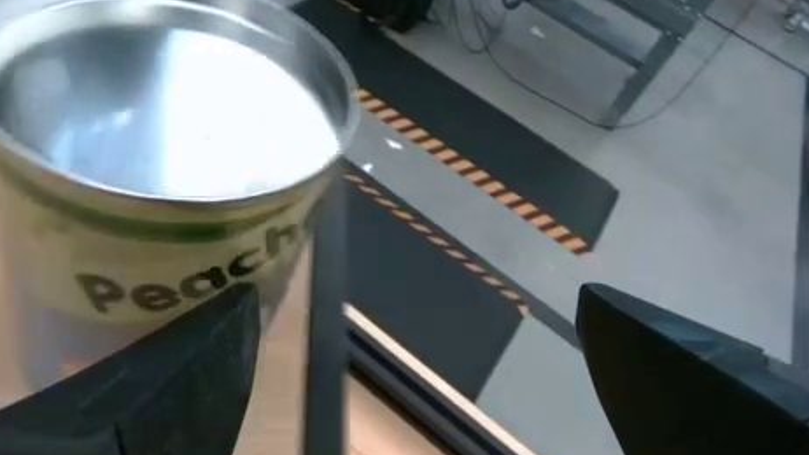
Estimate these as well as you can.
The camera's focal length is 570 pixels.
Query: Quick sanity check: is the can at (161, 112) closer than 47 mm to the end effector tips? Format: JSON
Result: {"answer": false}
